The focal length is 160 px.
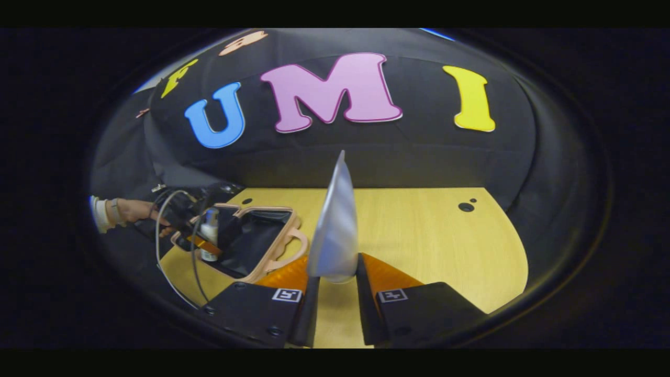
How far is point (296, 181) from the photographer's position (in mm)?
625

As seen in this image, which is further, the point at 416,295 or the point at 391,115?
the point at 391,115

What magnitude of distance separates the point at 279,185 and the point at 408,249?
1.889ft

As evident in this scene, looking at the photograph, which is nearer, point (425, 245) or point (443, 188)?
point (425, 245)

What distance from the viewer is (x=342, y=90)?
0.311 metres

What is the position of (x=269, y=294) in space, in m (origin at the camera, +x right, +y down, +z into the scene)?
(-0.036, 0.058, 0.065)

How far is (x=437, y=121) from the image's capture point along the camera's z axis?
0.318 metres

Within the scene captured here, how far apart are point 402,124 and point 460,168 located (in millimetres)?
284

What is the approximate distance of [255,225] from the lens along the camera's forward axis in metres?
0.472

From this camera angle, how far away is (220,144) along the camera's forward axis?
1.571 ft

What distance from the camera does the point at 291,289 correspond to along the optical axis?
74 millimetres

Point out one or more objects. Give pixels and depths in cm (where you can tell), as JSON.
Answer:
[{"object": "trailing cable", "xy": [157, 237]}, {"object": "suitcase", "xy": [251, 233], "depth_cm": 44.2}, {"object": "silvery flat tube", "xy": [335, 225]}, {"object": "yellow wooden table", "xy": [419, 235], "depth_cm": 35.0}]

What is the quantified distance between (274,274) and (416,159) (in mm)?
506

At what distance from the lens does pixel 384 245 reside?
349 millimetres

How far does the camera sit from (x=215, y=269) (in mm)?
269

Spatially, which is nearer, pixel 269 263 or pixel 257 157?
pixel 269 263

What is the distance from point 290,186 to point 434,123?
610mm

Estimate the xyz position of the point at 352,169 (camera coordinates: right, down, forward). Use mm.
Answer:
(58, -121, 526)
